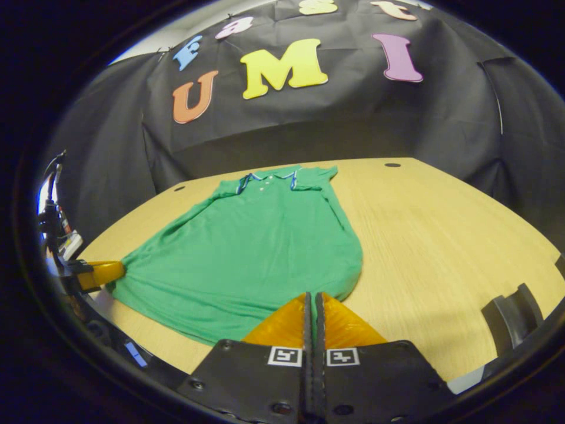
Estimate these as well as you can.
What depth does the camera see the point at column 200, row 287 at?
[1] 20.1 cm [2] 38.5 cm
[1]
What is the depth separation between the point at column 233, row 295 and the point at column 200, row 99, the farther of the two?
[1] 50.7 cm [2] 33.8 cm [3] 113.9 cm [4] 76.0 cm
[1]
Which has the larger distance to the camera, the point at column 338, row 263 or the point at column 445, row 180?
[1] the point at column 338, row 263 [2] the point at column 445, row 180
[2]
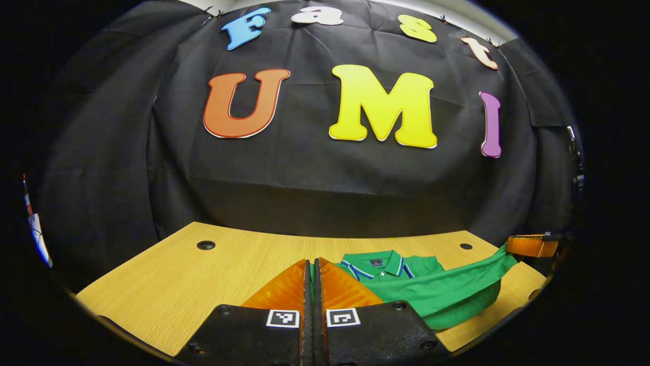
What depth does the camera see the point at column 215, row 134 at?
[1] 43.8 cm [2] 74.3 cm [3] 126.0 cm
[1]
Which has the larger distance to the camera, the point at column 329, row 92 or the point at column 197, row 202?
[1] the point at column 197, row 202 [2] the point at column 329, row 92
[1]
